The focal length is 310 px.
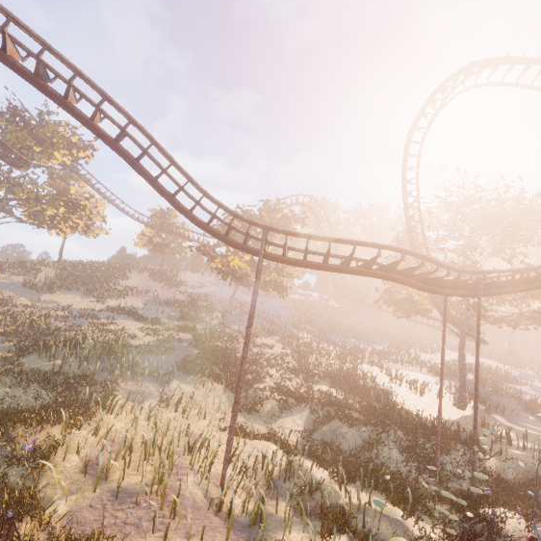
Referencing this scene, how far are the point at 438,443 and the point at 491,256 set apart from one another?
18.2 metres

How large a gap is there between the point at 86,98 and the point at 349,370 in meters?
26.7

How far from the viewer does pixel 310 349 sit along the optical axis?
35374 millimetres

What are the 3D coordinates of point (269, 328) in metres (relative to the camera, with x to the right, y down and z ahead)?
(-0.12, 7.20, 38.26)

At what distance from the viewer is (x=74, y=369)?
18.8m

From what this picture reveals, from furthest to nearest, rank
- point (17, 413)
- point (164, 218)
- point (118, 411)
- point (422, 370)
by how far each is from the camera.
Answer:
point (164, 218) → point (422, 370) → point (118, 411) → point (17, 413)

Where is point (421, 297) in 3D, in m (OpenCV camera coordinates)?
(12.38, 2.26, 24.88)

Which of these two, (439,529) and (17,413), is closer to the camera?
(439,529)

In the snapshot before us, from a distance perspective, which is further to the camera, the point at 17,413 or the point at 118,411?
the point at 118,411

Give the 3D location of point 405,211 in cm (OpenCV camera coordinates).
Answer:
(994, -433, 2215)

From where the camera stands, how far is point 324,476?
14.0 m

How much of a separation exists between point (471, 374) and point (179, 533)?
131ft

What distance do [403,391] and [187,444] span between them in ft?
70.4

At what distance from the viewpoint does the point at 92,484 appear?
395 inches

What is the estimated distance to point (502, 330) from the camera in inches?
2816

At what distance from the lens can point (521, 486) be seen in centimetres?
1481

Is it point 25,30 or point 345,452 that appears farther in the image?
point 345,452

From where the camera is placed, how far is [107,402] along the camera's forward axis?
52.8ft

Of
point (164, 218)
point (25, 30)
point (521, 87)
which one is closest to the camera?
point (25, 30)

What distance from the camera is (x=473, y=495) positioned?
12661 millimetres

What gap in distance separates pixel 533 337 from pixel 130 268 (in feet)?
293

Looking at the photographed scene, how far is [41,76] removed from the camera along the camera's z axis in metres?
10.1

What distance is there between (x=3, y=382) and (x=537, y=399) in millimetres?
42886
